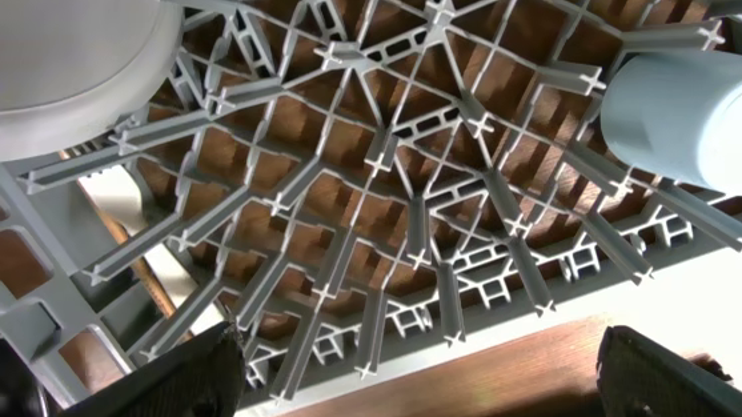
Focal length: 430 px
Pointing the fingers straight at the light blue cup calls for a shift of 12.4 centimetres right and 2.2 centimetres up.
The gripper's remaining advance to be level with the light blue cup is 10.8 centimetres.
